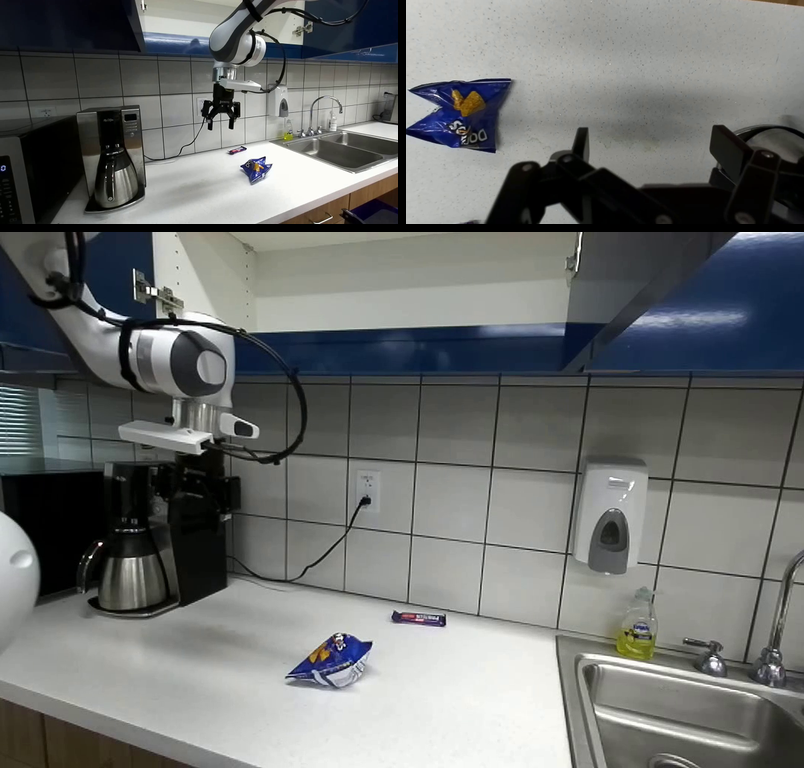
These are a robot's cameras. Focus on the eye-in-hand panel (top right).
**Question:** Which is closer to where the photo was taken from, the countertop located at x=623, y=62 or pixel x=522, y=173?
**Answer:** Pixel x=522, y=173.

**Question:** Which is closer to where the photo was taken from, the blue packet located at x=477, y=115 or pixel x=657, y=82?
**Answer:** The blue packet located at x=477, y=115.

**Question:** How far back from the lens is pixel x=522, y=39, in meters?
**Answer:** 0.387 m.

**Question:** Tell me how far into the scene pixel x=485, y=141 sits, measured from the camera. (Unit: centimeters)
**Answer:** 39.7 cm.

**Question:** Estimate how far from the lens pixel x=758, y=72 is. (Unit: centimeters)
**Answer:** 46.1 cm.

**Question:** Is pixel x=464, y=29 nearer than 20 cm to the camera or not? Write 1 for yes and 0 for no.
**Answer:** 0

